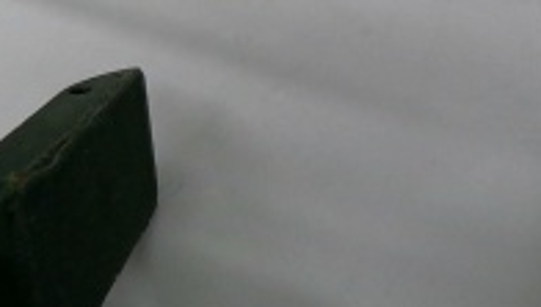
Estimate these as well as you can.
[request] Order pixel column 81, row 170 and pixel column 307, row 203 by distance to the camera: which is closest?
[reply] pixel column 81, row 170
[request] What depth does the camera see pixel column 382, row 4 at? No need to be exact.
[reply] 115 millimeters
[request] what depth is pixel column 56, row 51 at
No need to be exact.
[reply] 119 millimeters
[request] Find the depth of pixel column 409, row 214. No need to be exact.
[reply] 101 millimeters
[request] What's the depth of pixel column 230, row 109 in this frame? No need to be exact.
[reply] 110 millimeters
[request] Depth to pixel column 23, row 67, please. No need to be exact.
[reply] 119 millimeters
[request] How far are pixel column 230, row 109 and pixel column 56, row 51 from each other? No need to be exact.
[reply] 37 millimeters
